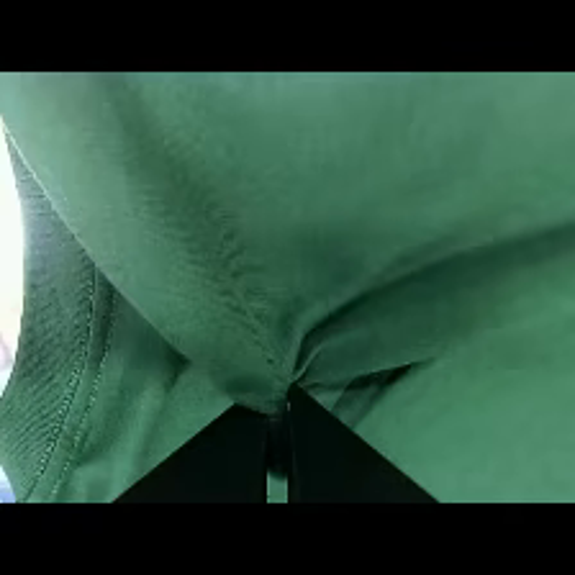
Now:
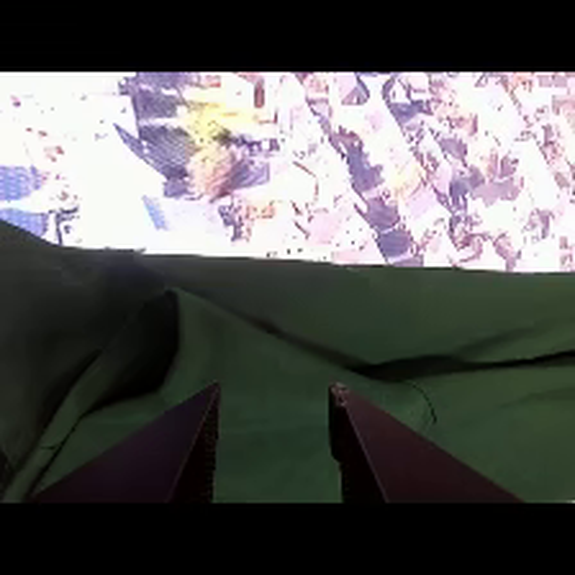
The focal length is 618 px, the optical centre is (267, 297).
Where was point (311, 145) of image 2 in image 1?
out of view
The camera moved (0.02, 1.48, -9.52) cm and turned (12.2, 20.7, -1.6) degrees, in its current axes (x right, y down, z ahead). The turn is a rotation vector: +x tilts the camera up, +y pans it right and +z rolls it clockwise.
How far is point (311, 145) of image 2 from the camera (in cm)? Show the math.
Same point in image 1: out of view, so can't triangulate
Estimated depth ~ 32.7 cm
